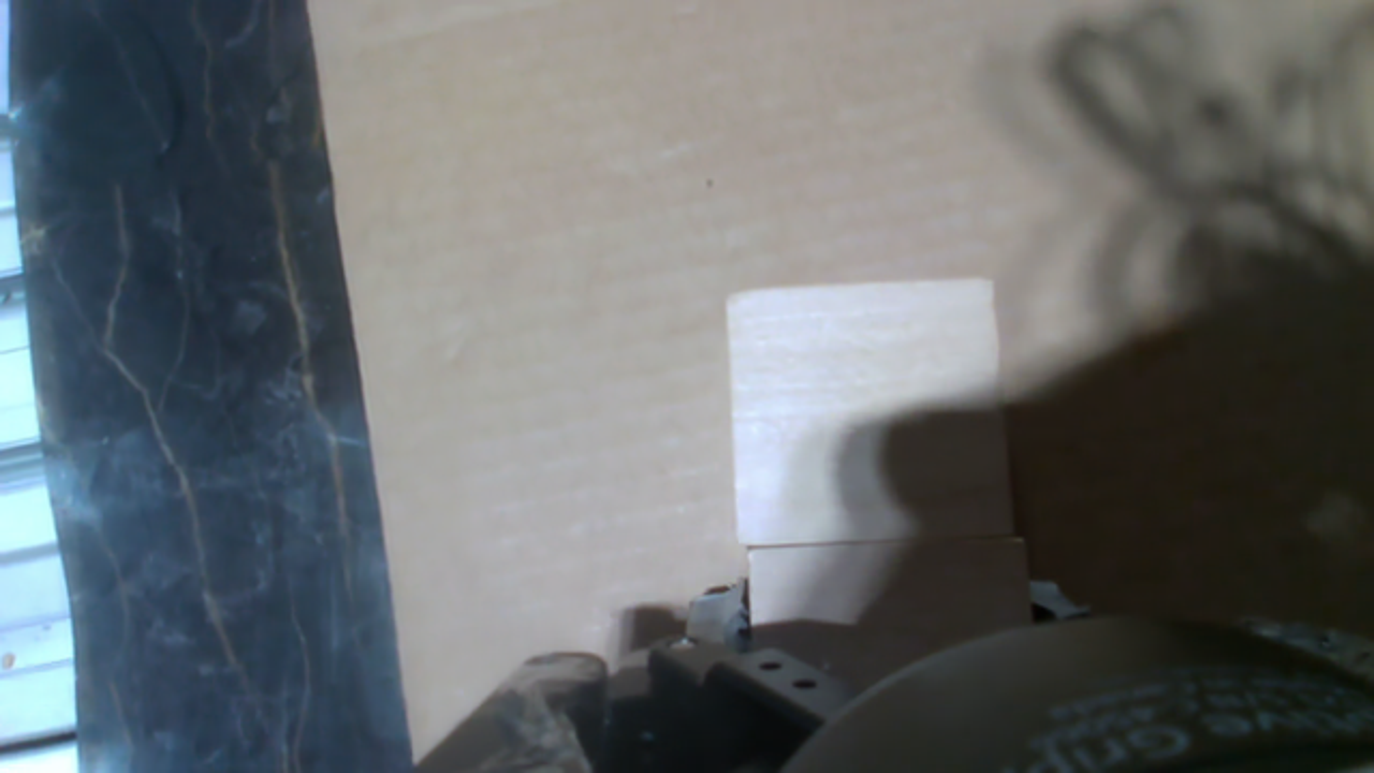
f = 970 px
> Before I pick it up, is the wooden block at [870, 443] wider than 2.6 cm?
Yes
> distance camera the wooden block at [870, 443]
17.6 cm
